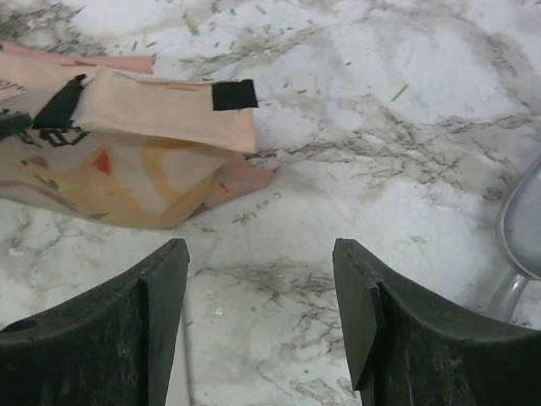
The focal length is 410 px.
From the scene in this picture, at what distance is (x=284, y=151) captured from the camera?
1.164ft

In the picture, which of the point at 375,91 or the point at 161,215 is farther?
the point at 375,91

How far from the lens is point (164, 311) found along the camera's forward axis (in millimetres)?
116

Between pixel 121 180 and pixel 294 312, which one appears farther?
pixel 294 312

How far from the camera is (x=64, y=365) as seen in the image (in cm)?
6.2

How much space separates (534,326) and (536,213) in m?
0.091

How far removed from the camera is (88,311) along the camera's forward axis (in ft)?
0.271

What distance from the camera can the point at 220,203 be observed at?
36.1 cm

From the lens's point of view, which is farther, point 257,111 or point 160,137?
point 257,111

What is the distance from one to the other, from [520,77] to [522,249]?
5.55 inches

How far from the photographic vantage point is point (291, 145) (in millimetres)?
354

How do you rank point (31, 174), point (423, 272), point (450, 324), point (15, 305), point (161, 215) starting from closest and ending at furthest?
point (450, 324), point (31, 174), point (161, 215), point (423, 272), point (15, 305)

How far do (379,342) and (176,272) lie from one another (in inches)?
2.76

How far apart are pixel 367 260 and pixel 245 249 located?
24.8 cm

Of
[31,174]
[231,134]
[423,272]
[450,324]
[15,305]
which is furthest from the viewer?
[15,305]

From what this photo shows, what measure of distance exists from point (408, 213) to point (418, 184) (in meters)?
0.026

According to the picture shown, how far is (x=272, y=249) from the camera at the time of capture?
35.6 cm

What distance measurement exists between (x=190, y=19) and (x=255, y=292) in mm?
255

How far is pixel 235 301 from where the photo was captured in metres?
0.361

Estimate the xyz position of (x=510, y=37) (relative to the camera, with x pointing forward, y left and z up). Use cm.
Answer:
(32.6, -19.9, 13.7)

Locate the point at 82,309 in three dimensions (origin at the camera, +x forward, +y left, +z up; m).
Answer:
(0.084, 0.039, -0.022)

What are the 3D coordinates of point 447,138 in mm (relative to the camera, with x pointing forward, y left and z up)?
(333, -148, 54)

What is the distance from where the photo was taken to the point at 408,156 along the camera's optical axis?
0.338m
